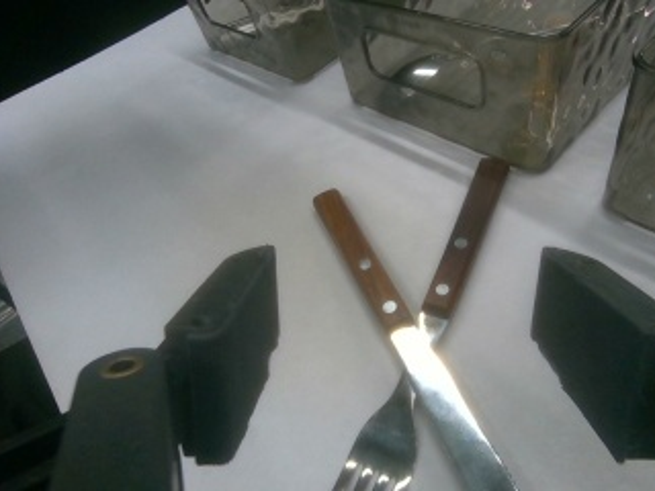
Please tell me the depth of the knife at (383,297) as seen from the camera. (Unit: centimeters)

19.5 centimeters.

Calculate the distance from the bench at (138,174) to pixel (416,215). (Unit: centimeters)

20.8 centimeters.

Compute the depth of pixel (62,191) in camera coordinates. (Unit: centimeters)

34.3 centimeters.

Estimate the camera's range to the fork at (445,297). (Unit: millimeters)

187 millimeters.

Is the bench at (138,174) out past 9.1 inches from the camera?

Yes.

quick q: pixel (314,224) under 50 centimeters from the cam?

Yes.

